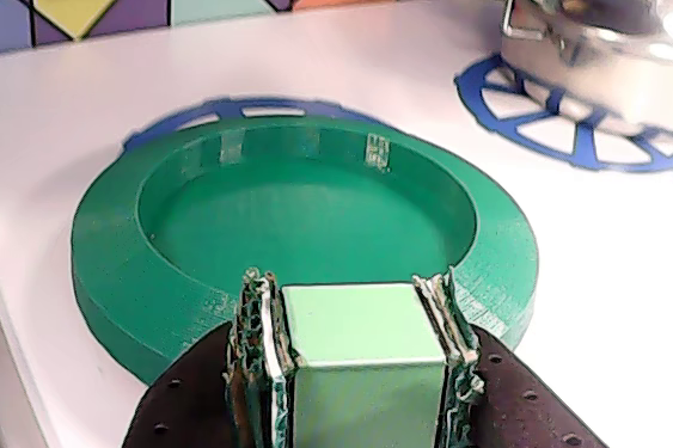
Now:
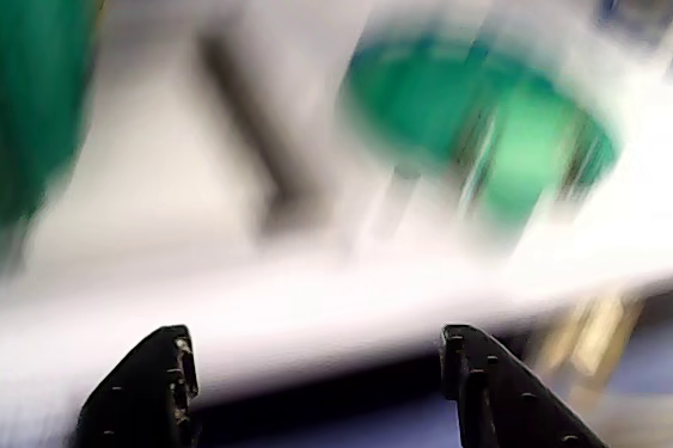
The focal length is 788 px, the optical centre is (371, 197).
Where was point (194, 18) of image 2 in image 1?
out of view
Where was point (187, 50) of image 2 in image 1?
out of view
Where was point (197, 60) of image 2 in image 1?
out of view
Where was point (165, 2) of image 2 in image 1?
out of view
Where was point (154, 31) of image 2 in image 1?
out of view
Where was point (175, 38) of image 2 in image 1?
out of view
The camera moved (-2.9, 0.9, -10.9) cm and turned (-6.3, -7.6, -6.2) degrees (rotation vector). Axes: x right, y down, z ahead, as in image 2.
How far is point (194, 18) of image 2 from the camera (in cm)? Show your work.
Match in image 1: out of view, so can't triangulate
Depth by eye ≈ 40.5 cm
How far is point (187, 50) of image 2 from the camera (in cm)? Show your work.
Match in image 1: out of view, so can't triangulate
Depth by eye ≈ 38.1 cm
